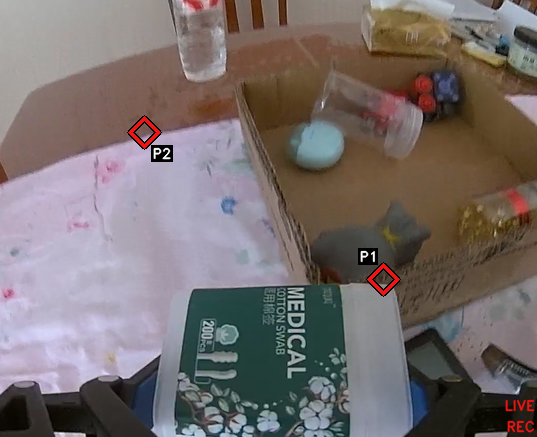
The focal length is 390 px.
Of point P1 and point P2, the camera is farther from point P2.
